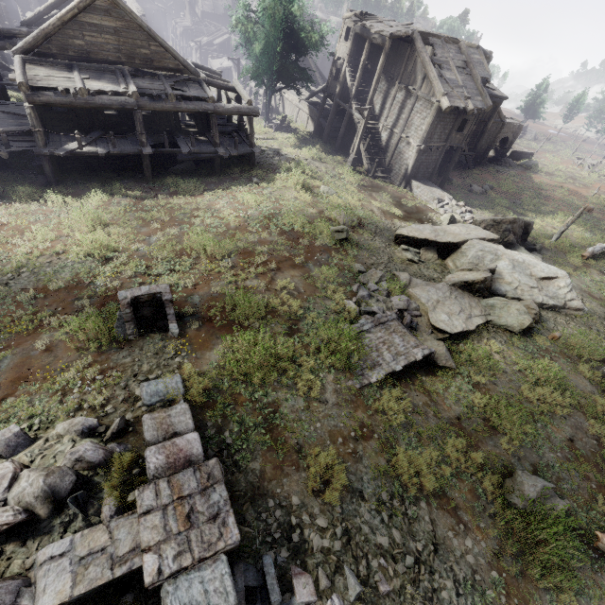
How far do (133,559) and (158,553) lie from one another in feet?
1.08

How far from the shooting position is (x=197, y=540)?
14.6ft

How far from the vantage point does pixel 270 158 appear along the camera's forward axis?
2270 cm

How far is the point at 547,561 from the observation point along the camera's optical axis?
254 inches

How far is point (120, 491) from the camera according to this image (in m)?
5.30

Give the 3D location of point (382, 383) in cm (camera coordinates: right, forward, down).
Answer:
(238, 902, 241)

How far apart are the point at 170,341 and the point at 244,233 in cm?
694

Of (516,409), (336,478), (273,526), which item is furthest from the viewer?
(516,409)

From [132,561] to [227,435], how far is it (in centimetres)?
262

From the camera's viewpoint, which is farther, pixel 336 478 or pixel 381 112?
pixel 381 112

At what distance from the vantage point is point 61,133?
15.1 meters

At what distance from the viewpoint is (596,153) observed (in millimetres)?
62125

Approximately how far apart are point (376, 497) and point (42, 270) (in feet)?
42.6

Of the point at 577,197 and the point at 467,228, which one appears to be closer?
the point at 467,228

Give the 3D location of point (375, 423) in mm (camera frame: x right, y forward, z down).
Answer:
(1939, 8008, 3216)

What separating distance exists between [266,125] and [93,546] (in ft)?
115

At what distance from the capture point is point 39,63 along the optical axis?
14.7 m

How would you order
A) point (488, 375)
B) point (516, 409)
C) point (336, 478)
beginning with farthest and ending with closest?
1. point (488, 375)
2. point (516, 409)
3. point (336, 478)

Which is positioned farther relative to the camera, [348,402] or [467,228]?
[467,228]

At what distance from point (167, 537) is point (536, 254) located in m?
24.2

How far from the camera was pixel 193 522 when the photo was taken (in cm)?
461

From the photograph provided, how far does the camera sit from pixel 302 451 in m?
6.80

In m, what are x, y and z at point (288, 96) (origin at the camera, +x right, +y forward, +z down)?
(-1.60, 35.25, -23.96)
